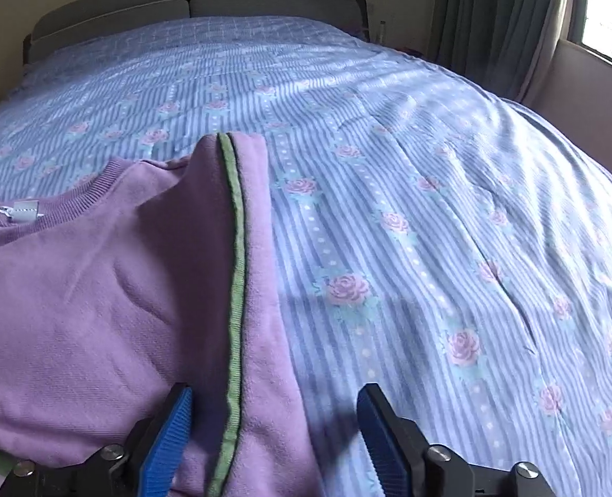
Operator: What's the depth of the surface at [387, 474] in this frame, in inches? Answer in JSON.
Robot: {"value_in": 2.9}
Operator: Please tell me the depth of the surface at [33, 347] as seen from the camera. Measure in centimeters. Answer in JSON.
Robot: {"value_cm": 9.3}
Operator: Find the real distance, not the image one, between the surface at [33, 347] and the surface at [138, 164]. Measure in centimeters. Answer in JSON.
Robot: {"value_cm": 14.2}
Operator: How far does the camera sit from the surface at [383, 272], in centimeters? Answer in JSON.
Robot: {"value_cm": 16.6}
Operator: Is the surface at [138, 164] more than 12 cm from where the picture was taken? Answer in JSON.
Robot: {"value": true}
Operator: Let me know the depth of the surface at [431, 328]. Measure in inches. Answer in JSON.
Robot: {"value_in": 5.8}
